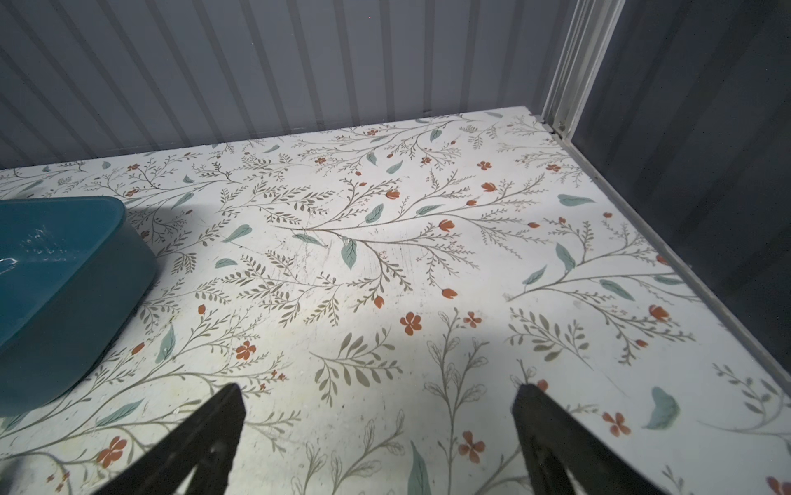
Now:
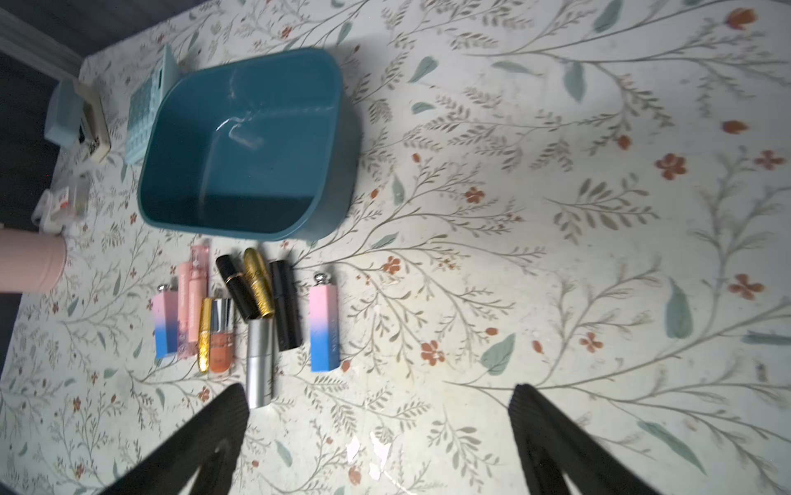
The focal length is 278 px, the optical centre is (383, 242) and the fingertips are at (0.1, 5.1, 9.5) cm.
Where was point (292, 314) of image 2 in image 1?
out of view
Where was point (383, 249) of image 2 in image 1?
[112, 426]
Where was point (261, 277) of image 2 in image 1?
out of view
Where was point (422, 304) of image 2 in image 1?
out of view
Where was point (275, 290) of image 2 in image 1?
out of view
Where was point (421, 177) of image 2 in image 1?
[198, 329]
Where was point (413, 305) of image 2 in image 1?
out of view
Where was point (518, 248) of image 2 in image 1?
[273, 415]
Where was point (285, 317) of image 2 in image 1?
out of view
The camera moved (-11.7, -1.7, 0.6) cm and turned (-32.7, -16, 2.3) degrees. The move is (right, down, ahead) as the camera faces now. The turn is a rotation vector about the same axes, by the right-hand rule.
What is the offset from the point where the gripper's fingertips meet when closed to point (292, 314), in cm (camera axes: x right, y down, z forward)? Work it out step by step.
In image 1: out of view, so can't triangulate
Estimated depth ≈ 27.0 cm
Right of the camera ≈ -8.8 cm
Down from the camera ≈ 6.5 cm
From the fingertips = (right, down, depth) - fingertips = (-8.8, 6.5, 27.0) - (0.1, 5.1, 9.5) = (-8.9, 1.4, 17.5) cm
Between the fingers? no
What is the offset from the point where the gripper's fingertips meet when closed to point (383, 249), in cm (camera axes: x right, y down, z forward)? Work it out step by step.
In image 1: (112, 426)
Lens distortion: small
With the camera's turn undone = (112, 426) rotated by (32.7, 16, -2.3) degrees = (263, 238)
Shift in x = 263 - 383 = -120 px
Pixels from centre = 263 - 383 = -120 px
Depth = (focal length · move right - pixels from centre · move ahead) / shift = (278 · (-11.7) - (-120) · 0.6) / (-120) = (-3252.6 - (-72)) / (-120) = -3180.6 / (-120) = 26.5 cm
Right of the camera = (x - centre x) · depth / focal length = (383 - 383) · 26.5 / 278 = 0.0 cm
Down from the camera = (y - centre y) · depth / focal length = (249 - 242) · 26.5 / 278 = 0.7 cm
From the fingertips = (right, down, depth) - fingertips = (0.0, 0.7, 26.5) - (0.1, 5.1, 9.5) = (-0.1, -4.4, 17.0) cm
Between the fingers? no
